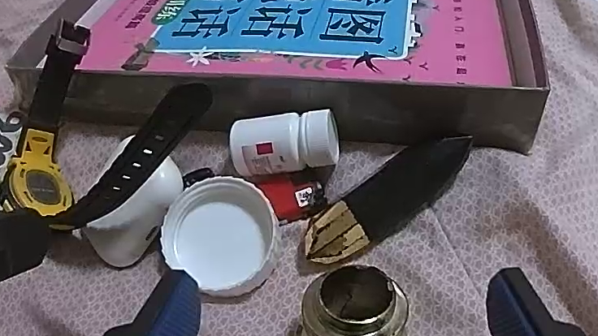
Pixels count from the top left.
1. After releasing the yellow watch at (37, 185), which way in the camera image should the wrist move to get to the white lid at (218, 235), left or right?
right
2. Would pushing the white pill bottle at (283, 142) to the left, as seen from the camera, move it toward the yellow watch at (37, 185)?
yes
